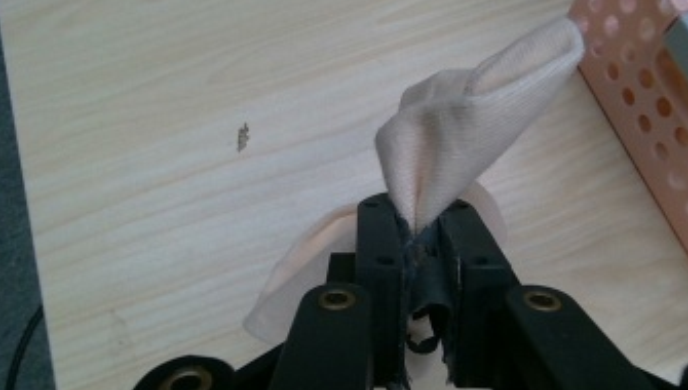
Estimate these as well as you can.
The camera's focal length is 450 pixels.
What's the length of the vector from pixel 192,157 to pixel 91,218, in m? Reply in plain English.

approx 0.057 meters

What's the distance to pixel 91,218 from the camera position, in m? Reply in plain English.

The camera is 0.228 meters from pixel 91,218.

Guess how far pixel 93,142 is from the lens. I need it in m. Reply in plain English.

About 0.241 meters from the camera.

which is nearer, pixel 658,321 or pixel 77,142
Reply in plain English.

The closer one is pixel 658,321.

I'd like the distance from the camera to pixel 192,157. I need it in m. Reply in plain English.

That's 0.234 meters.

Judge whether pixel 372,165 lies more than 0.3 meters away from the camera. True or false?

false

How far away does pixel 89,159 sit from the point where this was shot, in m? Reply in plain English.

0.238 meters, roughly.

